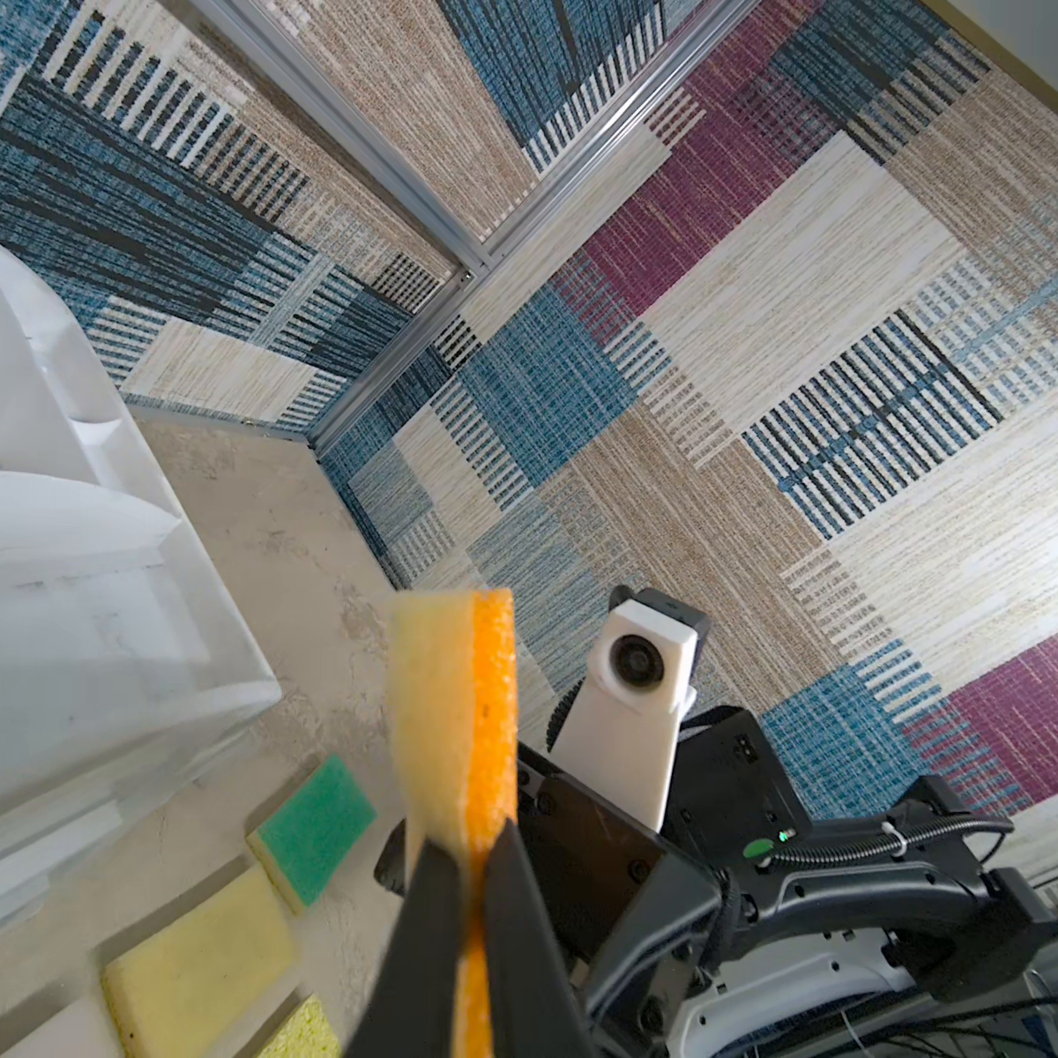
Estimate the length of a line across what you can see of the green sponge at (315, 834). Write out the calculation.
True span: about 6.9 cm
Edges: (285, 803), (341, 861)
Apparent span = sqrt((341 - 285)^2 + (861 - 803)^2) = 81 px
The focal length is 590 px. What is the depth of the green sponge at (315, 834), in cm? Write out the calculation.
Distance = focal length * true span / apparent span = 590 * 6.9 / 81 = 50.3 cm
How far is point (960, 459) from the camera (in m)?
0.676
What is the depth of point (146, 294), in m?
0.600
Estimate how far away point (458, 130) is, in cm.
66.1
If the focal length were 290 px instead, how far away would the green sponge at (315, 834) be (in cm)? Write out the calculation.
Distance = focal length * true span / apparent span = 290 * 6.9 / 81 = 24.7 cm
